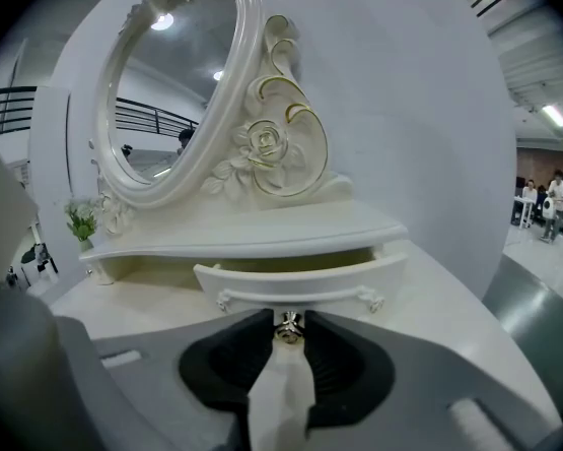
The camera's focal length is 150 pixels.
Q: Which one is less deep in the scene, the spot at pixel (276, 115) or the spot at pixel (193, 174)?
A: When the spot at pixel (276, 115) and the spot at pixel (193, 174) are compared by distance to the camera, the closer is the spot at pixel (276, 115).
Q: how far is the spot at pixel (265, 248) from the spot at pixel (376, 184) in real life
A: In the real scene, the spot at pixel (376, 184) and the spot at pixel (265, 248) are separated by 23.2 centimeters, point to point.
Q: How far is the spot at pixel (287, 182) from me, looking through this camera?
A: The distance between the lens and the spot at pixel (287, 182) is 22.7 centimeters.
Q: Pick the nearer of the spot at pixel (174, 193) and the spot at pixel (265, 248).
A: Of the spot at pixel (174, 193) and the spot at pixel (265, 248), the one in front from the camera's view is the spot at pixel (265, 248).
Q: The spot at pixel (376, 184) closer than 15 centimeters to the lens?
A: No.
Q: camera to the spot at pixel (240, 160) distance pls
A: The camera's distance to the spot at pixel (240, 160) comes out to 23.0 centimeters.
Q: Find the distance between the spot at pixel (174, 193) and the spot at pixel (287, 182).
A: The Euclidean distance from the spot at pixel (174, 193) to the spot at pixel (287, 182) measures 21.1 centimeters.
